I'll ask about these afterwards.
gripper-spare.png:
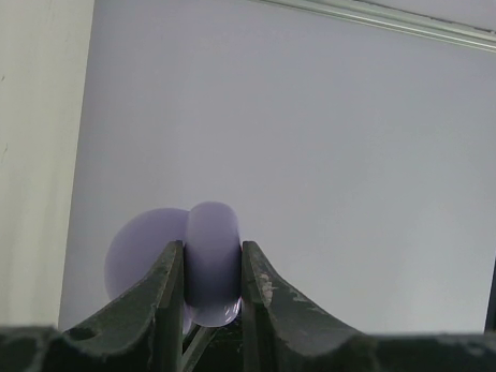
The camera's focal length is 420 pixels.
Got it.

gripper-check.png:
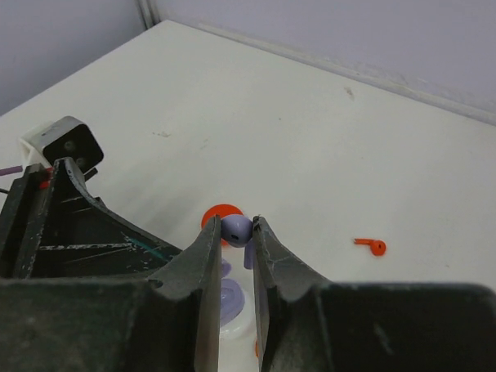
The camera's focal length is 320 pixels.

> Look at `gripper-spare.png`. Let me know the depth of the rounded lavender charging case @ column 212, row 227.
That's 142 millimetres.
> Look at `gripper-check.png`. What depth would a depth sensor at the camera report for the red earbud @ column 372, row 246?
It's about 333 millimetres away.
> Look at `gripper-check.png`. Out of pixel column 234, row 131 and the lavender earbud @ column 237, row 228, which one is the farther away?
My answer is pixel column 234, row 131.
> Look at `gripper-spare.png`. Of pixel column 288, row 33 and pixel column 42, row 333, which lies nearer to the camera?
Pixel column 42, row 333 is nearer the lens.
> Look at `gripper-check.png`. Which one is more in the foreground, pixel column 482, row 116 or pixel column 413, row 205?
Looks like pixel column 413, row 205.
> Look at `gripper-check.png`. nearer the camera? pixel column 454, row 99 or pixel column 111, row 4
Pixel column 454, row 99, by the look of it.
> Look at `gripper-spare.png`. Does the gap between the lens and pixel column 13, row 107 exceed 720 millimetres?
No.
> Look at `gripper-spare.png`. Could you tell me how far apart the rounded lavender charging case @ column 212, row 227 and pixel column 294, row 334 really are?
The distance is about 75 millimetres.
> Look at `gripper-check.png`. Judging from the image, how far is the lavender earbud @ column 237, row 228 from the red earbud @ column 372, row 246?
Best guess: 245 millimetres.
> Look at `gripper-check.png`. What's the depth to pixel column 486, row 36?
Around 381 millimetres.
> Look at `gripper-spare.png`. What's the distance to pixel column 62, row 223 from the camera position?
621 millimetres from the camera.
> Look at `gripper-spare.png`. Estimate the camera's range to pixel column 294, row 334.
About 71 millimetres.
